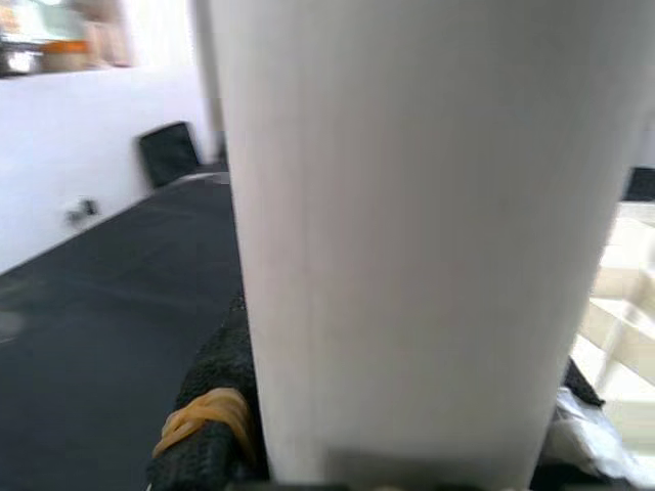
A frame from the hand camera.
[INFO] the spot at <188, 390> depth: 0.07 metres
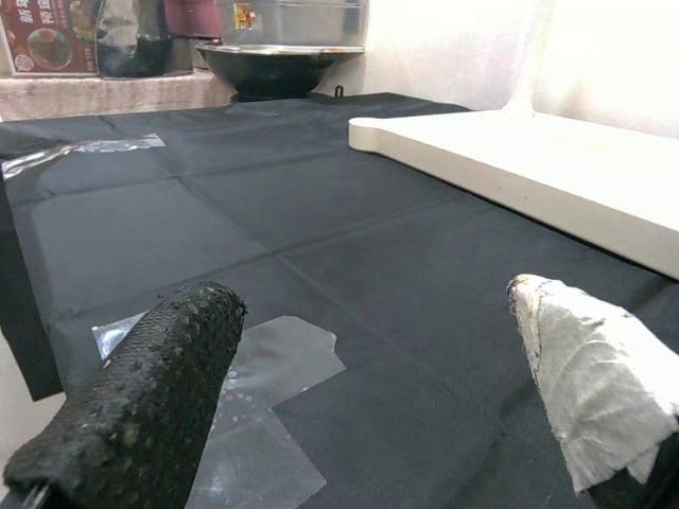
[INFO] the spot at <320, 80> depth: 1.04 metres
